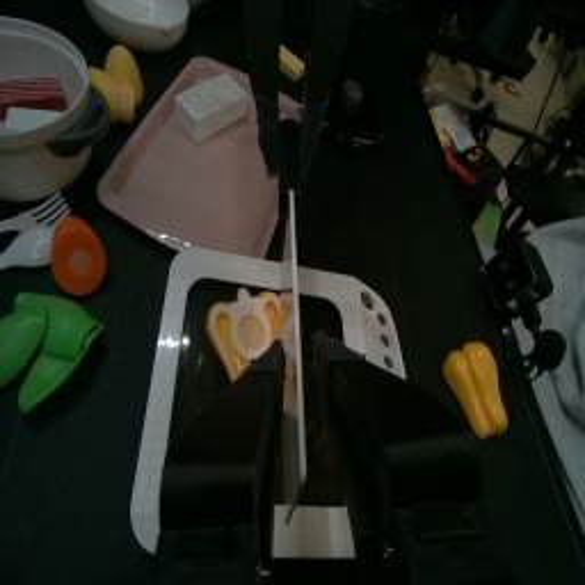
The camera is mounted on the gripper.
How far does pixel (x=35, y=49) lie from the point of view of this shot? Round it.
26 cm.
